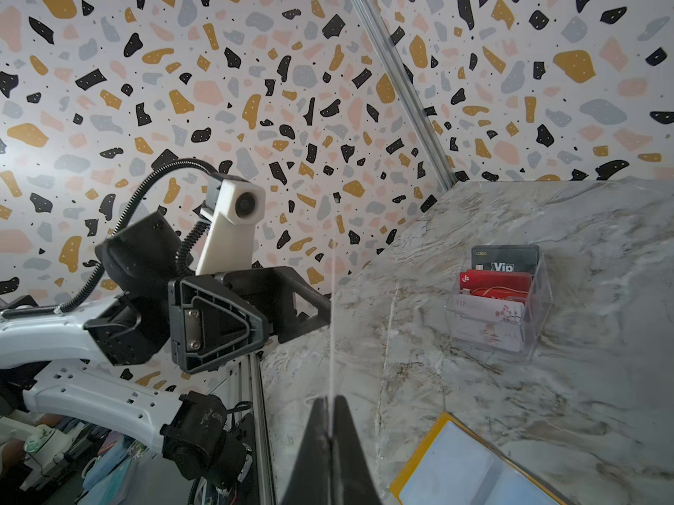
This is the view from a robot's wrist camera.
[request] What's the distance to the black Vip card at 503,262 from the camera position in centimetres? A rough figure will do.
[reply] 40 centimeters.
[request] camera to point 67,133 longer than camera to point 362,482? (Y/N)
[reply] Y.
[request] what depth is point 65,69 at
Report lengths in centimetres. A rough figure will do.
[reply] 55 centimeters.
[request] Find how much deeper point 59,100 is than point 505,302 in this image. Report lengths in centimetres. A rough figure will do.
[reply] 19 centimeters.
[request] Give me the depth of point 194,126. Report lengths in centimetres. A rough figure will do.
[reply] 64 centimeters.
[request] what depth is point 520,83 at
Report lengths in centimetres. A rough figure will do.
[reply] 52 centimeters.
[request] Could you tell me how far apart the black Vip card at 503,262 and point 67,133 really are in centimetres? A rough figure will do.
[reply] 84 centimeters.
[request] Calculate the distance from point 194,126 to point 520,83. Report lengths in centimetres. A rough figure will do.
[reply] 67 centimeters.
